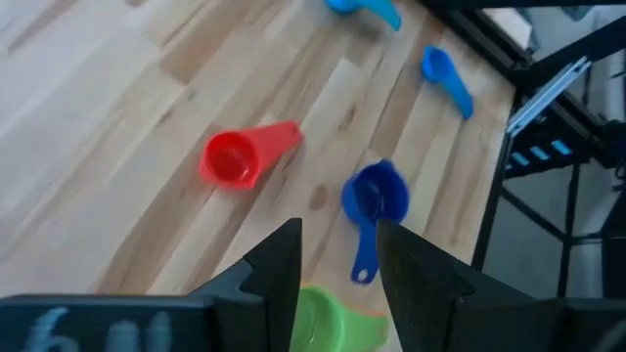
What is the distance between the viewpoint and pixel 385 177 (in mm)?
392

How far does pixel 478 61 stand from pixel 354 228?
0.42m

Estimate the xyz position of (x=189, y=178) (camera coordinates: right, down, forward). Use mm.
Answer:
(-133, 0, 333)

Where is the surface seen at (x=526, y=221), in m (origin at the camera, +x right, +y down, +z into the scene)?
(1.192, 0.242, 1.769)

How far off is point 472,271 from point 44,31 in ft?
1.37

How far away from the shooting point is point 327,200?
1.285ft

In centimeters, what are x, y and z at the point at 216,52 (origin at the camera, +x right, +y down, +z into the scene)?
(-11.7, -15.0, 37.6)

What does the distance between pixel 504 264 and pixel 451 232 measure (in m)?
1.44

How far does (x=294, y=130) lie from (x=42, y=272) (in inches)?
10.92

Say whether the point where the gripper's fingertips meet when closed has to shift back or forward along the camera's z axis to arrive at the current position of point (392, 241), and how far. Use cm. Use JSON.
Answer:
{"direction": "back", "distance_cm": 2.0}

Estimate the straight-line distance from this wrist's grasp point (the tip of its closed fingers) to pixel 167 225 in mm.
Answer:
260

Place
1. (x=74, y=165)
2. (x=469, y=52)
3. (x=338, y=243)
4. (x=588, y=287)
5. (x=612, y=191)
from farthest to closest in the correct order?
(x=612, y=191) → (x=588, y=287) → (x=469, y=52) → (x=338, y=243) → (x=74, y=165)

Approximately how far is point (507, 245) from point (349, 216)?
162.9 centimetres

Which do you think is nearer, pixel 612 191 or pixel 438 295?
pixel 438 295

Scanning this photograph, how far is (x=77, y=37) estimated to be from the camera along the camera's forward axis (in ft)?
1.05

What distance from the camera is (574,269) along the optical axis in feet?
6.09

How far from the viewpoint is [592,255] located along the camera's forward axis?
1.91 metres

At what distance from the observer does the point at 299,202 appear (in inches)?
14.83

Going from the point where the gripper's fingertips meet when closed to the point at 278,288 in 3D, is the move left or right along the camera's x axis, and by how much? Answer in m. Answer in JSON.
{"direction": "left", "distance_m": 0.018}

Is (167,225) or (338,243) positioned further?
(338,243)

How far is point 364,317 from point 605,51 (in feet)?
1.81

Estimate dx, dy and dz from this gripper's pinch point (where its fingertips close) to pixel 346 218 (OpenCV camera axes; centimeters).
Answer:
(2.9, 3.1, 28.7)

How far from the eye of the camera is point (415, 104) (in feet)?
1.60

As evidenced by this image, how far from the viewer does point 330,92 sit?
0.43m

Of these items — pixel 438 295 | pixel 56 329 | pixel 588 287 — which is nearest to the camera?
pixel 56 329

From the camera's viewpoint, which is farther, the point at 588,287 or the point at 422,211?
the point at 588,287

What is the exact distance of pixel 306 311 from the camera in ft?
1.11
